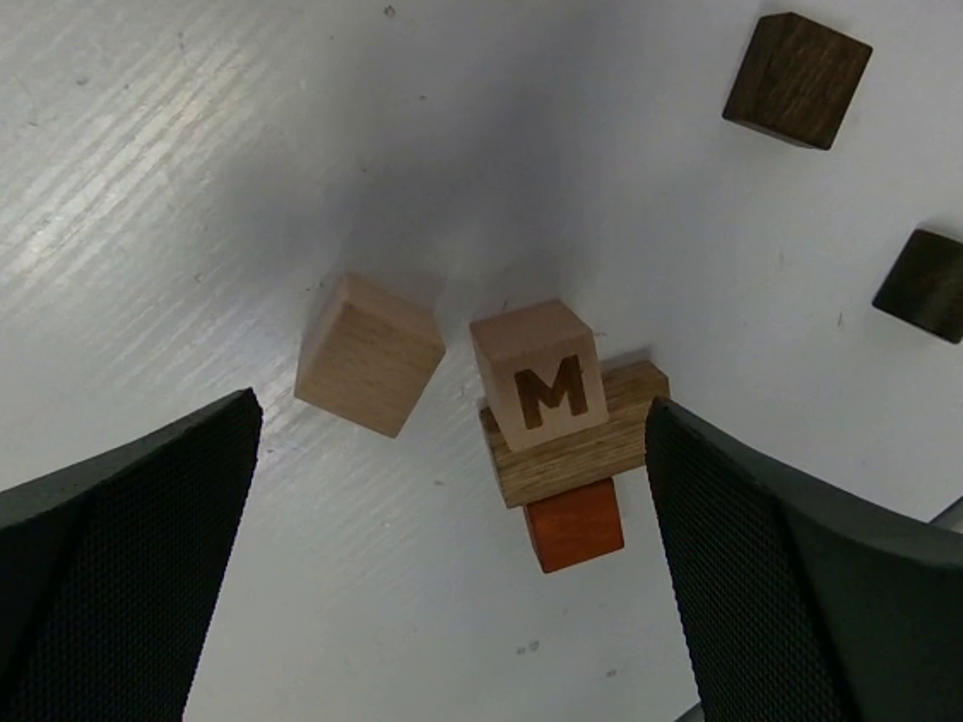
### With x increasing rightward in the image, would sorting the list [the light wood block @ [372, 349], the dark brown cube @ [803, 67]] by descending x leave it unchanged?
no

### Suppose a hand passes sideways just in front of the lens, blocking the brown oblong block @ [943, 281] earlier than the light wood block @ [372, 349]. From which side, left or right, did it enter?
right

